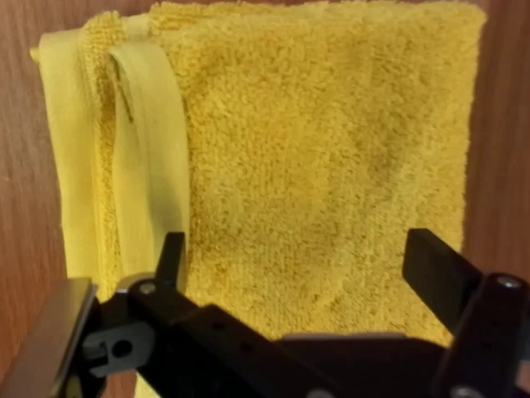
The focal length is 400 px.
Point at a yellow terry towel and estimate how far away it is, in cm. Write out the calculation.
Location: (257, 123)
Edge pixels: (56, 162), (464, 172)
Apparent size = √((464 − 56)² + (172 − 162)²) = 408 px
Physical size ≈ 18.5 cm
Distance = focal length × physical size / apparent size = 400 × 18.5 / 408 = 18.1 cm
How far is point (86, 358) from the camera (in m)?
0.088
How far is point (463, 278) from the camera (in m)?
0.126
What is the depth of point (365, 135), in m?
0.185
